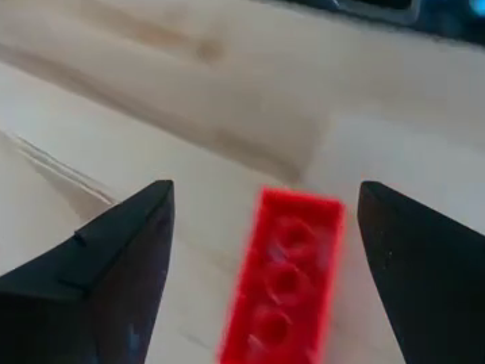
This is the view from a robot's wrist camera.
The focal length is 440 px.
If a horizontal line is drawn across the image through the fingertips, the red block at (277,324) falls below it.
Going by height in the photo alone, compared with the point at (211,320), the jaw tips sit higher.
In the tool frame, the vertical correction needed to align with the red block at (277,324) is 6 cm down.
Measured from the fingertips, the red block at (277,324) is 6 cm away.
